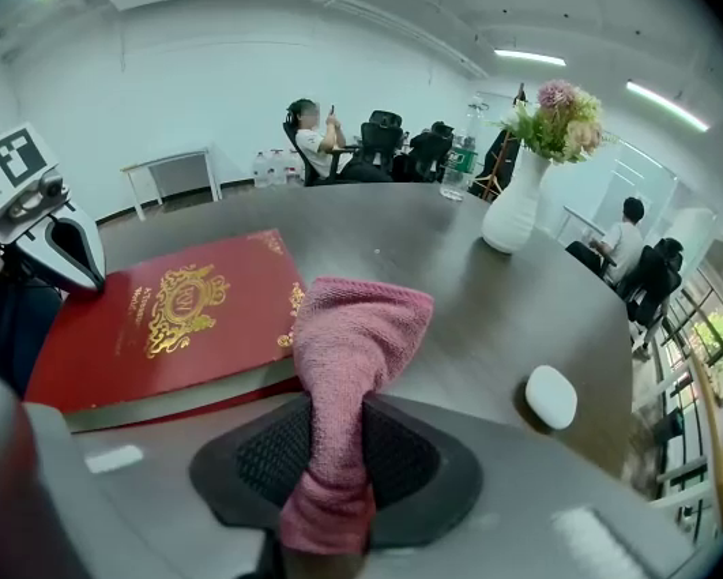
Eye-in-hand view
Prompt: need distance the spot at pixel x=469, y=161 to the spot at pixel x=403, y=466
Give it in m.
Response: 0.742 metres

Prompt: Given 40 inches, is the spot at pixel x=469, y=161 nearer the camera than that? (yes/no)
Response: yes

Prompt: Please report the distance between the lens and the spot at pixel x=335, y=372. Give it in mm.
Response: 95 millimetres

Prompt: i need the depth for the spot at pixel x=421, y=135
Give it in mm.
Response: 2467 millimetres

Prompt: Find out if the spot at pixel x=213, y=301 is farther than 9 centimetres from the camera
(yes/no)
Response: yes

